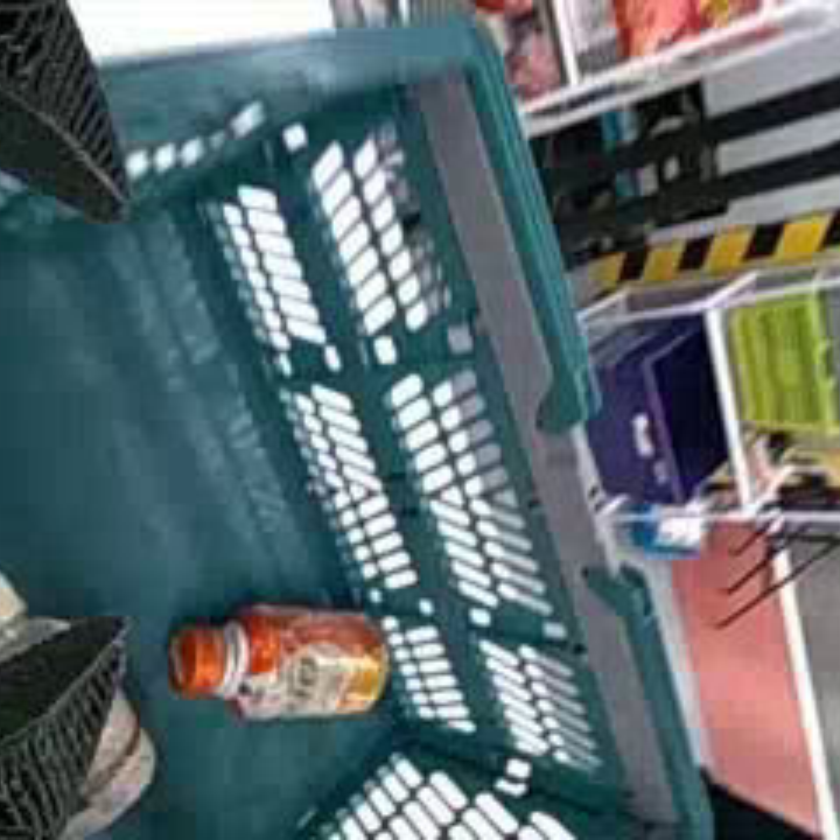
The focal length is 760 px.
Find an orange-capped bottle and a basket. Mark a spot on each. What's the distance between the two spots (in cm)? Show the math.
Orange-capped bottle: at (292, 659), depth ≈ 44.9 cm
Basket: at (225, 404), depth ≈ 48.3 cm
Difference in the image plane ≈ 16.0 cm
Depth difference = 48.3 - 44.9 = 3.4 cm
Total distance = √(difference in the image plane² + depth difference²) = √(16.0² + 3.4²) = 16.4 cm
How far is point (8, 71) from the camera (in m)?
0.139
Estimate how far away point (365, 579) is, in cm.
51.8
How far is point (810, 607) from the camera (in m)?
3.237
